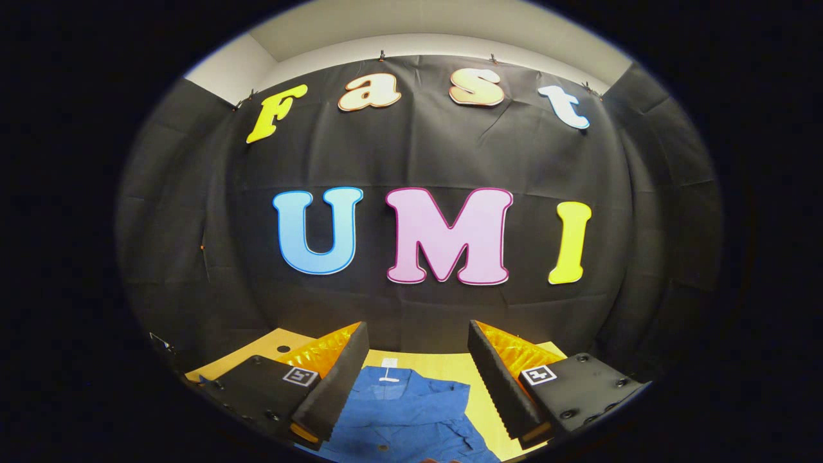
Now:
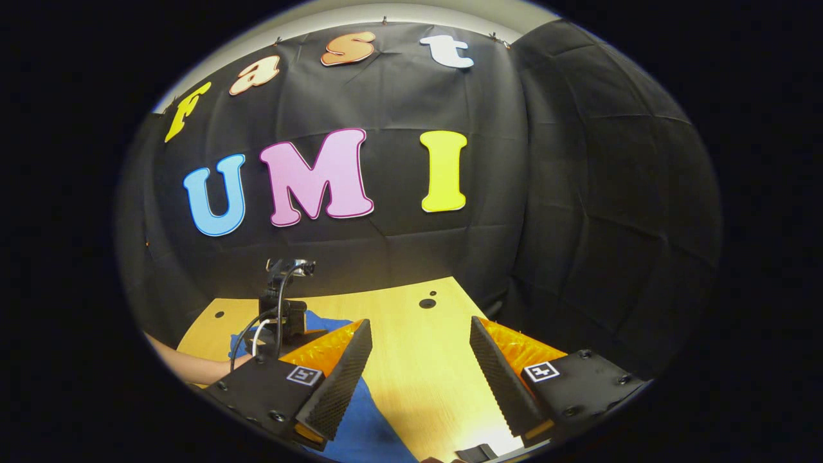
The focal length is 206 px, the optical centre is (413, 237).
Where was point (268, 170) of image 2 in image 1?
[395, 216]
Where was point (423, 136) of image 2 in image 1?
[559, 207]
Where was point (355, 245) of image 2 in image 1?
[478, 311]
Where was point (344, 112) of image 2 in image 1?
[486, 166]
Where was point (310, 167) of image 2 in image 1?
[449, 225]
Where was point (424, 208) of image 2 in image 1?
[550, 280]
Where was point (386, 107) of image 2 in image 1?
[528, 168]
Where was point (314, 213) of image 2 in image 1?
[442, 276]
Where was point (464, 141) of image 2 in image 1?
[589, 214]
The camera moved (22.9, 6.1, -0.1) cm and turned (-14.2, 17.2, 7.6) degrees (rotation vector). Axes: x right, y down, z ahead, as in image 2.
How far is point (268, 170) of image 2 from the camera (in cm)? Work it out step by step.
Same point in image 1: (395, 216)
Lens distortion: too large to triangulate
Depth ≈ 50.6 cm
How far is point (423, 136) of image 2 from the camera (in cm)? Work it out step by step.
Same point in image 1: (559, 207)
Lens distortion: too large to triangulate
Depth ≈ 57.4 cm
